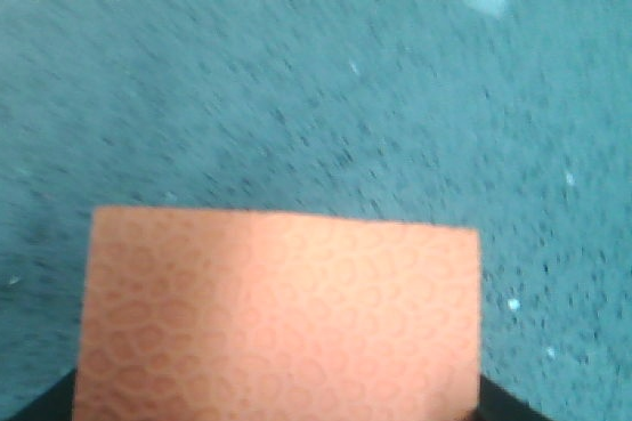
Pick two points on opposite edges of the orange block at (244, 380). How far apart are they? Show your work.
Real size ≈ 6.1 cm
Edge pixels: (78, 376), (478, 388)
Size in pixels = sqrt((478 - 78)^2 + (388 - 376)^2) = 400 px
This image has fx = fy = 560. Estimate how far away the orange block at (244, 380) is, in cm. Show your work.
Depth = focal length * real size / size in pixels = 560 * 6.1 / 400 = 8.5 cm
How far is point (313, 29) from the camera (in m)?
0.22
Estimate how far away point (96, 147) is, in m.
0.20
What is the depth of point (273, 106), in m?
0.21
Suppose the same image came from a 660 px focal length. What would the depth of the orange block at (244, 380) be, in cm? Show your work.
Depth = focal length * real size / size in pixels = 660 * 6.1 / 400 = 10.1 cm
